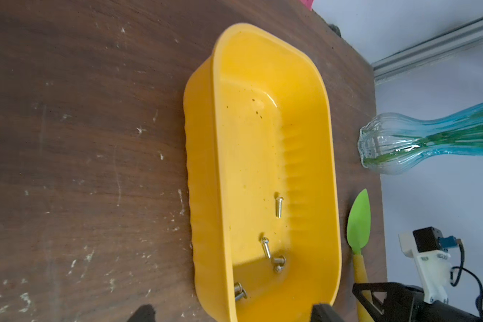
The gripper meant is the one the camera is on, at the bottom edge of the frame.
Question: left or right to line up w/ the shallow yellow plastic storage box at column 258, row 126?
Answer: Right!

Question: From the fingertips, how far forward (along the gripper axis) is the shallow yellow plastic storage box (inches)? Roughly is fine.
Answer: That'd be 9 inches.

